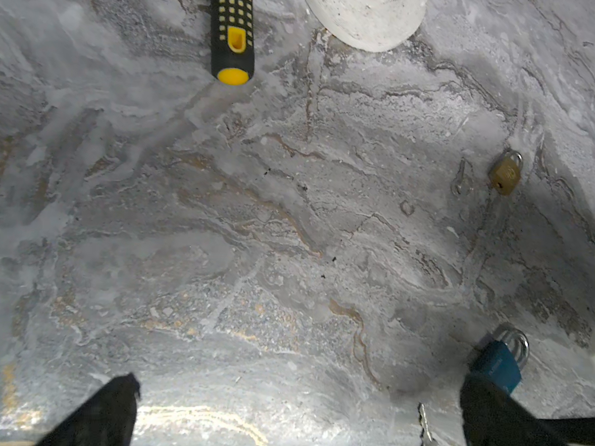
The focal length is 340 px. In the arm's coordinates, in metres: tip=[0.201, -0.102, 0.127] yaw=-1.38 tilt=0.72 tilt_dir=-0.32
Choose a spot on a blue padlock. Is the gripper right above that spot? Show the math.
Blue padlock: pixel (498, 366)
Where the gripper would land: (218, 326)
Gap right in the picture ≈ 0.222 m
Gap up in the picture ≈ -0.043 m
Picture right, in the arm's axes = (cos(yaw), sin(yaw)) = (cos(-1.38), sin(-1.38)) = (0.190, -0.982)
Picture up, in the arm's axes = (-sin(yaw), cos(yaw)) = (0.982, 0.190)
Move = gap right × picture right + gap up × picture up = 0.222 × (0.190, -0.982) + (-0.043) × (0.982, 0.190) = (0.000, -0.226) m
Goal = tip + move = (0.201, -0.102) + (0.000, -0.226) = (0.201, -0.328) m
Distance to move = √(0.000² + (-0.226)²) = 0.226 m
Lined up (within 0.02 m)? 0.226 ≥ 0.02, so no
